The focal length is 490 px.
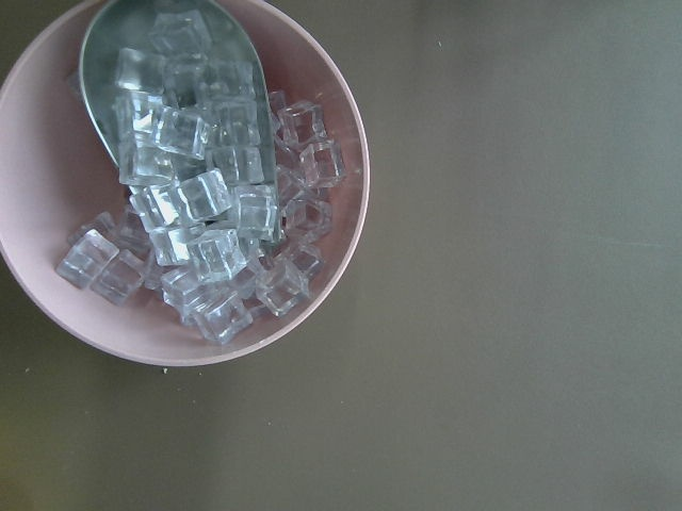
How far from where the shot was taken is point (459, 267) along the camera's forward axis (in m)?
0.356

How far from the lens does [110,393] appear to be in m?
0.355

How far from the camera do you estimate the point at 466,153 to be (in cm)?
35.3

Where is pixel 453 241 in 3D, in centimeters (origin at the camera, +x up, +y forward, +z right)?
(0.9, 35.5, 8.0)

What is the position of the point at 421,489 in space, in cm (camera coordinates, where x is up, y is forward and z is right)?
(-17.3, 36.1, 5.8)

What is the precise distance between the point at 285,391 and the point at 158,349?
115 millimetres

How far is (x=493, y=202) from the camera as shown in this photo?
355mm

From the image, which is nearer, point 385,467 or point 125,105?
point 125,105

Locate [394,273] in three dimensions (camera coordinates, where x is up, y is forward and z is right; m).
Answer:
(-0.014, 0.355, 0.038)

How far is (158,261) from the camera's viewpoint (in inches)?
10.79

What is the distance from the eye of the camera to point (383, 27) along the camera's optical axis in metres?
0.350

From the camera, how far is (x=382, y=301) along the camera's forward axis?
35.6cm

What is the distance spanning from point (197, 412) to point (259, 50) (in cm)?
25.0

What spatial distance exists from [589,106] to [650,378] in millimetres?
203

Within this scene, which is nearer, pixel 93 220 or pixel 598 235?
pixel 93 220

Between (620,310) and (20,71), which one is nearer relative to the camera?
(20,71)

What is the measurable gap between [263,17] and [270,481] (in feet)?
1.008

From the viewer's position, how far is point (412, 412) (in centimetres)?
35.9

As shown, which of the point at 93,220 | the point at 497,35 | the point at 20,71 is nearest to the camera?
the point at 20,71

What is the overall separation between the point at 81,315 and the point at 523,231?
11.47 inches

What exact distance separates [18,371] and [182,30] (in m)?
0.268

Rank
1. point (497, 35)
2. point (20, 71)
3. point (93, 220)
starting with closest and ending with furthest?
point (20, 71) → point (93, 220) → point (497, 35)

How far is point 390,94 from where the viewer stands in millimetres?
351
